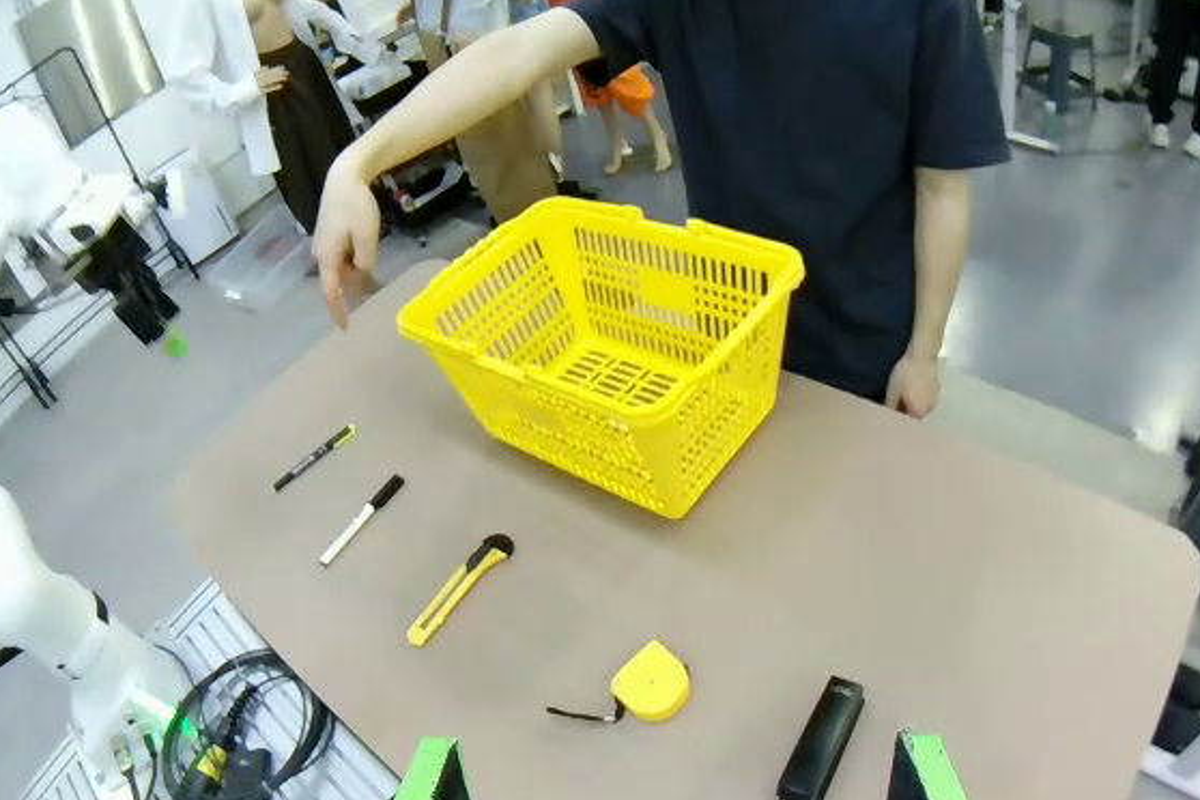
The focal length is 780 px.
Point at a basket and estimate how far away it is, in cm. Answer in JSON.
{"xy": [607, 338], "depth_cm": 94.3}
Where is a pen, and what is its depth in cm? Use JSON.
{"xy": [386, 493], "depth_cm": 85.8}
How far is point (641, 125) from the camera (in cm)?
336.5
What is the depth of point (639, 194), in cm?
304.2
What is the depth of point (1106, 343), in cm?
214.1
